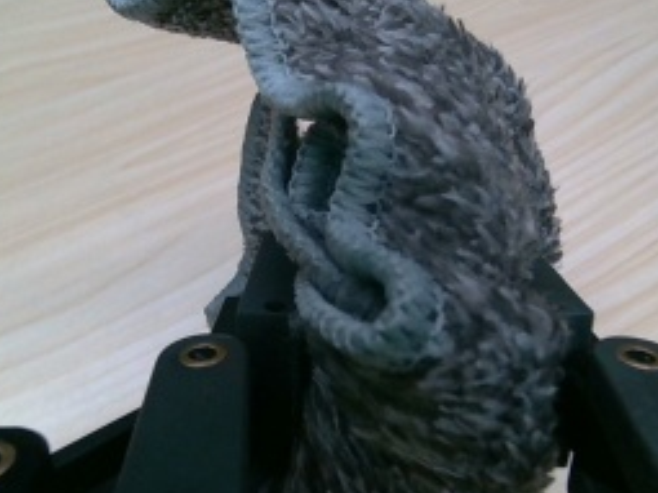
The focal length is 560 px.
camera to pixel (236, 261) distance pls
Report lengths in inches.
8.9
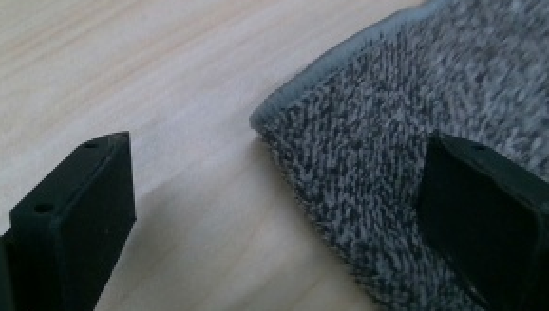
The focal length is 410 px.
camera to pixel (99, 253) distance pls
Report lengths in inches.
2.9
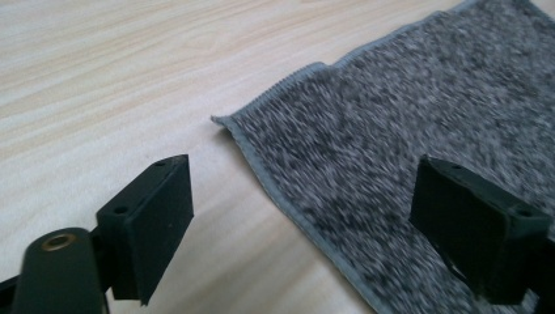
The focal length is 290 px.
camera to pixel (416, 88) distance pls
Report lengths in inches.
6.8
